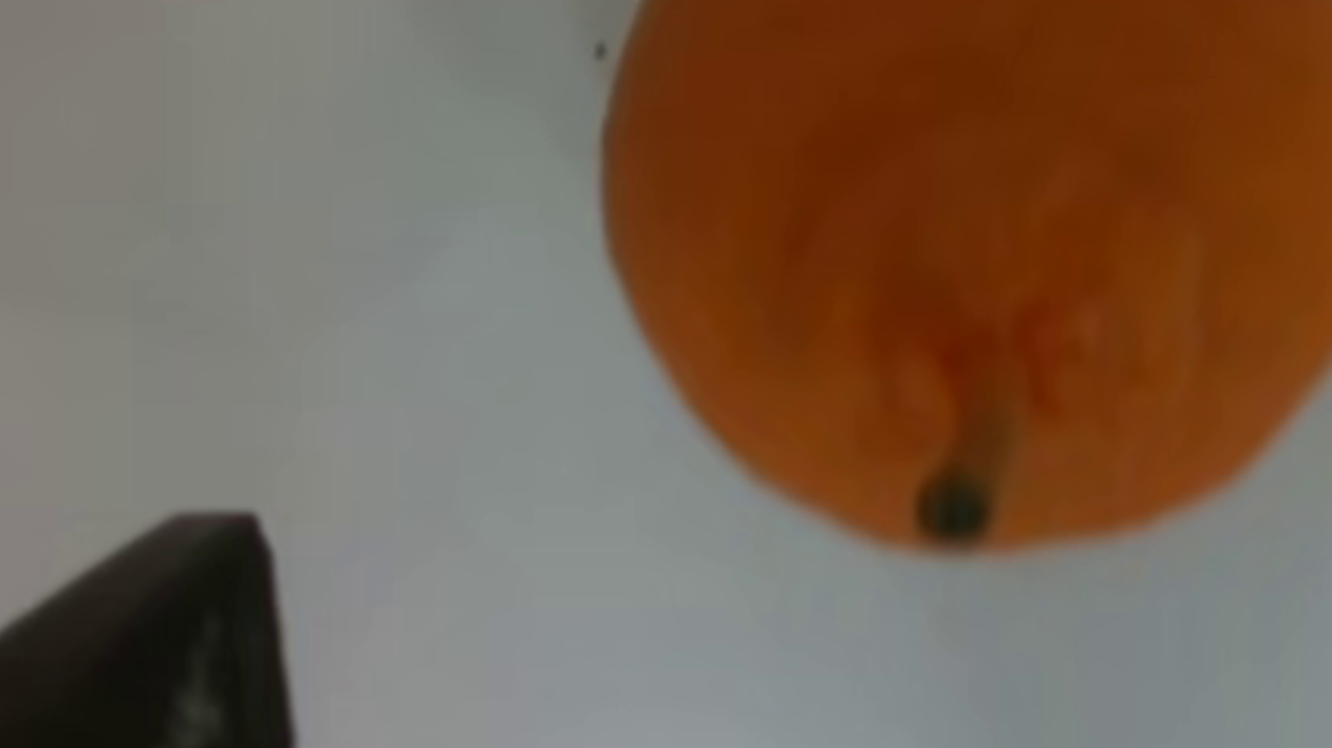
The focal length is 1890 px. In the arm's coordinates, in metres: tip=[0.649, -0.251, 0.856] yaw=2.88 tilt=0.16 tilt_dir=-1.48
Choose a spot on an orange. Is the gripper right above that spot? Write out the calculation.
Orange: at (1000, 161)
Where the gripper would land: (1009, 392)
Gap right in the picture ≈ -0.001 m
Gap up in the picture ≈ 0.019 m
Picture right, in the arm's axes = (cos(yaw), sin(yaw)) = (cos(2.88), sin(2.88)) = (-0.966, 0.259)
Picture up, in the arm's axes = (-sin(yaw), cos(yaw)) = (-0.259, -0.966)
Move = gap right · picture right + gap up · picture up = -0.001 · (-0.966, 0.259) + 0.019 · (-0.259, -0.966) = (-0.004, -0.019) m
Target = tip + move = (0.649, -0.251) + (-0.004, -0.019) = (0.645, -0.270) m
Length of the move = √((-0.004)² + (-0.019)²) = 0.019 m
Lined up (within 0.02 m)? 0.019 < 0.02, so yes
